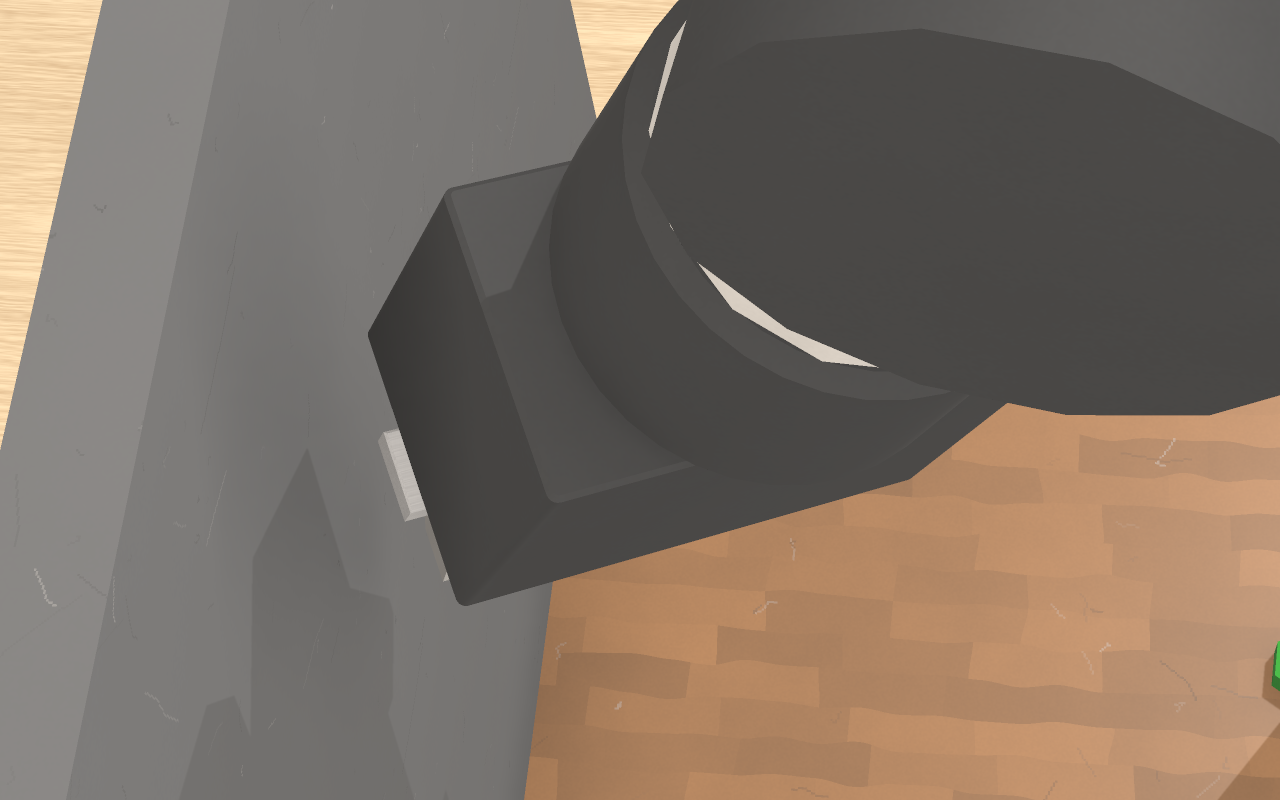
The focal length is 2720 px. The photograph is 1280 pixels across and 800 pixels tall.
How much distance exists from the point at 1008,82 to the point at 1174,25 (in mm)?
16

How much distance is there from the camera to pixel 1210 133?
25.9 centimetres

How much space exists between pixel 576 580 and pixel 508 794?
0.07 metres

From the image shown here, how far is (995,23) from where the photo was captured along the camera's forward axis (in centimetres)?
25.6

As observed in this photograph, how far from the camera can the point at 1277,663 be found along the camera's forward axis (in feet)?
2.30

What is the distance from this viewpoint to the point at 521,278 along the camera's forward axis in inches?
15.79

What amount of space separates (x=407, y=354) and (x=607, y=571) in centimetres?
30.7

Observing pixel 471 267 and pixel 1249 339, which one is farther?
pixel 471 267

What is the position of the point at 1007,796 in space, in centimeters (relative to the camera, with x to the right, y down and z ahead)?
(9.5, 10.2, 70.2)

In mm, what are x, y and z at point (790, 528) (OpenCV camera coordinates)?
(41, 35, 740)

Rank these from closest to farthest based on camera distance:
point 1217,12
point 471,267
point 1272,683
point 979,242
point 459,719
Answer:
1. point 1217,12
2. point 979,242
3. point 471,267
4. point 459,719
5. point 1272,683

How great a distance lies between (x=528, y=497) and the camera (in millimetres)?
400

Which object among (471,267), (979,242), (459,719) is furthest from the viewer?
(459,719)

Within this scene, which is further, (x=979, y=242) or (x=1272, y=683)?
(x=1272, y=683)

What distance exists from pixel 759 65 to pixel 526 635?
44.6 centimetres

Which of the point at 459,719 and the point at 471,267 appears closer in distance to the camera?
the point at 471,267

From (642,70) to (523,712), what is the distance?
363 millimetres

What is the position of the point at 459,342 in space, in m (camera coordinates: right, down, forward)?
(-0.027, -0.009, 0.413)

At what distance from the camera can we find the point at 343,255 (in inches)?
19.40

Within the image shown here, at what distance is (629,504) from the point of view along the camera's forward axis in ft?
1.35

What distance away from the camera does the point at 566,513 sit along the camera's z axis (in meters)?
0.40

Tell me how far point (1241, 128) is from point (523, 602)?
1.493 ft

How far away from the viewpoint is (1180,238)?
0.915ft
